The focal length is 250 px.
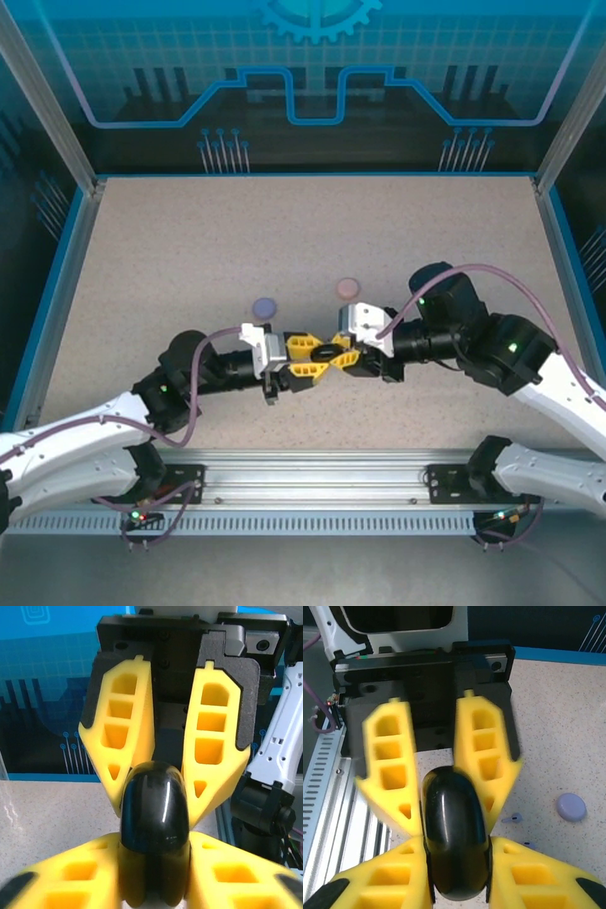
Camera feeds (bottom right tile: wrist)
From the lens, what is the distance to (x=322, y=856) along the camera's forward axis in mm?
345

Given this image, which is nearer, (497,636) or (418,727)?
(418,727)

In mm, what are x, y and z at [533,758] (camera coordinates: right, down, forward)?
(156, 2, 484)

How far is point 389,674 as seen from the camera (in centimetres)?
12.5

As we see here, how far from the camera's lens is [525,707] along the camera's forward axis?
566 millimetres

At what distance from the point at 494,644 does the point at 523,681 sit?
0.521m

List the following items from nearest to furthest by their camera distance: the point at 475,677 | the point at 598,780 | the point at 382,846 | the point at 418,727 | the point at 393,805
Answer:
the point at 393,805 → the point at 475,677 → the point at 418,727 → the point at 382,846 → the point at 598,780

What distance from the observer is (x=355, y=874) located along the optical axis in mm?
65

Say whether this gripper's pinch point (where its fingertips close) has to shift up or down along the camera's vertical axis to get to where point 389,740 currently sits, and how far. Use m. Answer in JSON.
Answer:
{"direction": "up", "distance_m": 0.043}

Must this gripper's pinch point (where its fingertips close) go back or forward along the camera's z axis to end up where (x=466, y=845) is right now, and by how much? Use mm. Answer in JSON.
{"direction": "back", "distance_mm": 18}

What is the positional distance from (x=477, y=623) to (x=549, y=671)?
23.4 centimetres

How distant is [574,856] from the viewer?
1.249 ft

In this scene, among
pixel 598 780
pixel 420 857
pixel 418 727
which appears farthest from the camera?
pixel 598 780

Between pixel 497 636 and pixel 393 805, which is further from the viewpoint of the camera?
pixel 497 636

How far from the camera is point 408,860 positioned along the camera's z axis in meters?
0.072

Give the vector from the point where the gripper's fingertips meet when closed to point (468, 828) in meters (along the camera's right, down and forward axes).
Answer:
(0.002, -0.014, -0.017)

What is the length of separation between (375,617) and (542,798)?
407mm

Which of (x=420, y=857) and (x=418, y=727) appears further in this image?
(x=418, y=727)

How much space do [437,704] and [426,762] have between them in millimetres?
316

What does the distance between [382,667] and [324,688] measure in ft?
1.632

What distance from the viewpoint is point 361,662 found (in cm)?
12.5

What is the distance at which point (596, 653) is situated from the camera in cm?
74.8

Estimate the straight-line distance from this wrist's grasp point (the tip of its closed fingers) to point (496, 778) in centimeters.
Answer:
3.7

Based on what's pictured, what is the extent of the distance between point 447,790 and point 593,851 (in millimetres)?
407

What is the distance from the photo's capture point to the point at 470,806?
7.9 centimetres

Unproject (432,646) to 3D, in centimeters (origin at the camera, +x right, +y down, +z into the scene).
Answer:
(-1.2, -6.0, 13.4)

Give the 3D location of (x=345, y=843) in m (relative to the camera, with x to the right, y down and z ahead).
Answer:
(-0.159, 0.126, 0.359)
